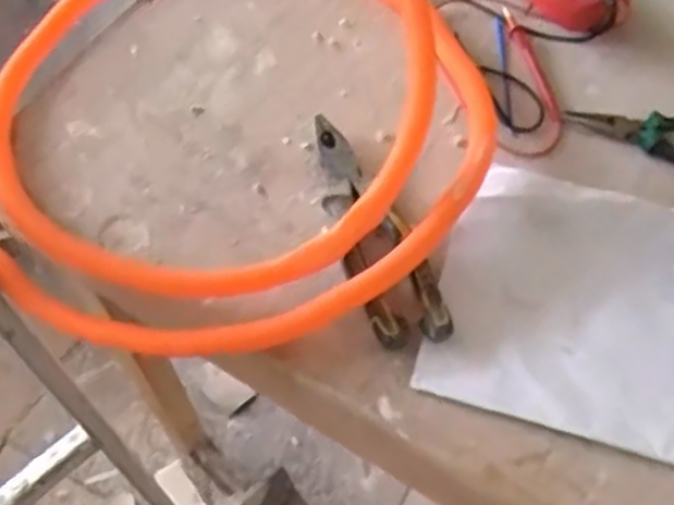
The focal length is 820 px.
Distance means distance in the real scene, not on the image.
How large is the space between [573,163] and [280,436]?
84.7 centimetres

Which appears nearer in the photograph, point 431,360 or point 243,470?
point 431,360

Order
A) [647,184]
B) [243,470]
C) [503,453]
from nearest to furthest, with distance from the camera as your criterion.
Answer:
[503,453], [647,184], [243,470]

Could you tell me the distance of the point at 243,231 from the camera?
0.634 meters

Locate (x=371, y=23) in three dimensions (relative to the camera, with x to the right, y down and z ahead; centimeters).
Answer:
(3.1, -20.6, 73.6)

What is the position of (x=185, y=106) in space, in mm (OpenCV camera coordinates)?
(-126, -122, 691)

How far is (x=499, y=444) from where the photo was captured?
0.549 meters

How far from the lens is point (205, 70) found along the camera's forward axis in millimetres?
709

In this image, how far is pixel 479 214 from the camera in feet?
2.033

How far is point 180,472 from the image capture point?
1.342 meters

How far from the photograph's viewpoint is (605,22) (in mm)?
716

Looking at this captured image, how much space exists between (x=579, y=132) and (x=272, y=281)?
28.6 centimetres

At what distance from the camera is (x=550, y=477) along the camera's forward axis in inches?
21.21

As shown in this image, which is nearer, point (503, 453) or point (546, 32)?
point (503, 453)

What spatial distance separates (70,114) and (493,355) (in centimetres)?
39.7

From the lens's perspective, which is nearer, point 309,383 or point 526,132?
point 309,383

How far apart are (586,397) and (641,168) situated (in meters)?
0.206

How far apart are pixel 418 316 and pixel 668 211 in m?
0.221

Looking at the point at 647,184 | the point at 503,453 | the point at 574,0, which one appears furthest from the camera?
the point at 574,0

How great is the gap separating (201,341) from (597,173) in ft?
1.099

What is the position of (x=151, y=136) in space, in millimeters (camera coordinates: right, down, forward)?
(-151, -95, 676)

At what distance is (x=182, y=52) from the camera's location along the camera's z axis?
71.7cm

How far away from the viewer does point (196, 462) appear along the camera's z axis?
1.315 m
